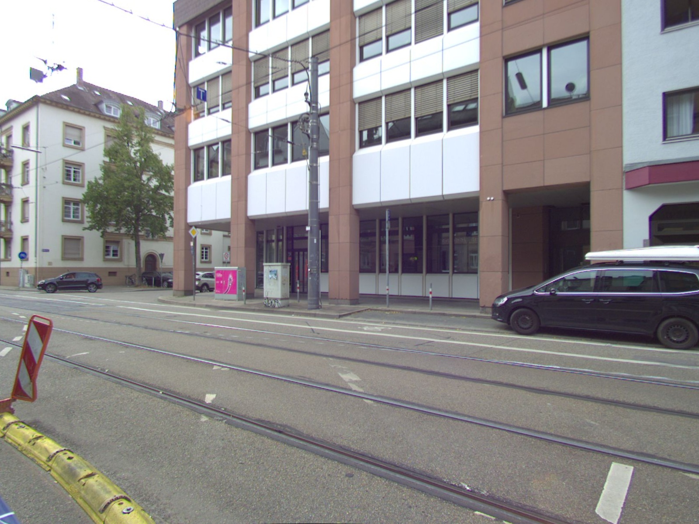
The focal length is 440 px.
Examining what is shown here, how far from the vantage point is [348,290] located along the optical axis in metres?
16.9

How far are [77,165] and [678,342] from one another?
137 feet

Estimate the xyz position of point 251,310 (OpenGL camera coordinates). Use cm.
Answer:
(-380, -183, -1659)

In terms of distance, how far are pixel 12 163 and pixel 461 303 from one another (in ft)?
135

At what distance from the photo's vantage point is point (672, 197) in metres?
11.5

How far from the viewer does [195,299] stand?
2198cm

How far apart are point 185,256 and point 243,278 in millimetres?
5291

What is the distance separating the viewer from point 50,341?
28.4 feet

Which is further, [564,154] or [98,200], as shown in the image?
[98,200]

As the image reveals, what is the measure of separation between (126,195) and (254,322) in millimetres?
33640

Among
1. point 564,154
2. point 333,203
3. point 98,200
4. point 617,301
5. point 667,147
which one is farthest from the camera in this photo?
point 98,200

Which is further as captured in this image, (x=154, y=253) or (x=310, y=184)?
(x=154, y=253)

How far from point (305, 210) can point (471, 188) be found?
7.00 metres

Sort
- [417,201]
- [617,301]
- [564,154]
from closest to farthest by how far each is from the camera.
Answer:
[617,301], [564,154], [417,201]

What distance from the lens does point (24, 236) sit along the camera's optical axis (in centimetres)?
3548

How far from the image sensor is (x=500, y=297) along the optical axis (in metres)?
11.6

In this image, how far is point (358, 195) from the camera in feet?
55.2

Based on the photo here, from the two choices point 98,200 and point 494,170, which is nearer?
point 494,170

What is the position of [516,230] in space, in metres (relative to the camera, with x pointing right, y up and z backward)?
(6.40, 1.17, -17.37)

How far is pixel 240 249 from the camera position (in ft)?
66.6

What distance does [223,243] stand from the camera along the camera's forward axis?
5165cm

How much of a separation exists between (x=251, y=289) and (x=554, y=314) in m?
13.7

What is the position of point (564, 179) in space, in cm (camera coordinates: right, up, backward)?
(604, 226, -1283)
